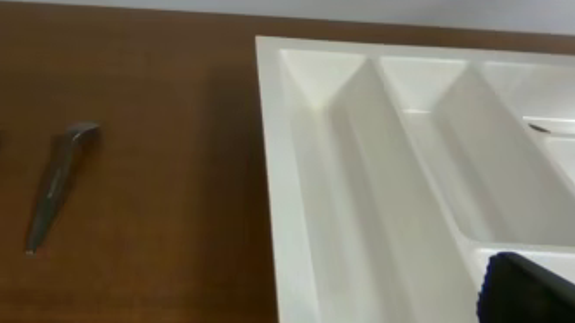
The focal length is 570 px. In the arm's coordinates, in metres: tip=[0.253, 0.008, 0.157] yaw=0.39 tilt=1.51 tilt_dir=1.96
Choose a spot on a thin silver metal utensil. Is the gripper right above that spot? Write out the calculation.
Thin silver metal utensil: at (84, 131)
Going straight down, the gripper lands: below the picture
Error right in the picture ~ -0.089 m
Error up in the picture ~ 0.280 m
Picture right, in the arm's axes = (cos(yaw), sin(yaw)) = (cos(0.39), sin(0.39)) = (0.925, 0.380)
Picture up, in the arm's axes = (-sin(yaw), cos(yaw)) = (-0.380, 0.925)
Move = error right * picture right + error up * picture up = -0.089 * (0.925, 0.380) + 0.280 * (-0.380, 0.925) = (-0.189, 0.225) m
New position = tip + move = (0.253, 0.008) + (-0.189, 0.225) = (0.064, 0.233) m
Distance to move = sqrt((-0.189)**2 + 0.225**2) = 0.294 m
Lined up (within 0.02 m)? 0.294 >= 0.02, so no
